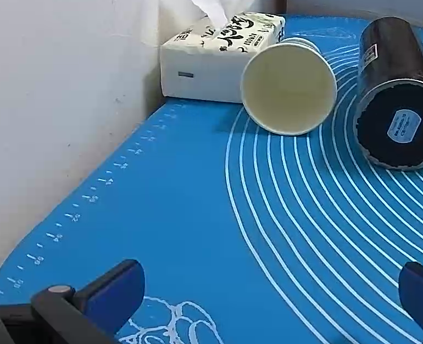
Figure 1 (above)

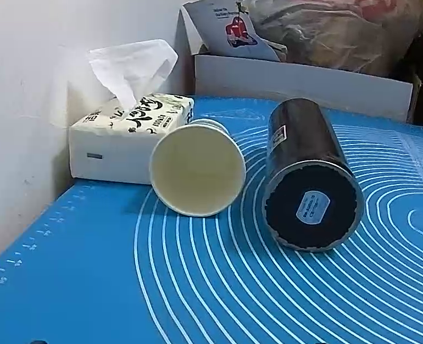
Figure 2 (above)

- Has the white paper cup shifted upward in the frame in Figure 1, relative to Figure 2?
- Yes.
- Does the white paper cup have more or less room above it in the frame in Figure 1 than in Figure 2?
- Less.
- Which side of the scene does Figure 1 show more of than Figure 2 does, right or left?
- Left.
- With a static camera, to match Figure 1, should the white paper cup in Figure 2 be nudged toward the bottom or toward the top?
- Toward the top.
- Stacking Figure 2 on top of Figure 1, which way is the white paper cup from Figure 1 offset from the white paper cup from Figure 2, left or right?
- Right.
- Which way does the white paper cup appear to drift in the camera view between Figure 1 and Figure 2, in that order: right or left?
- Left.
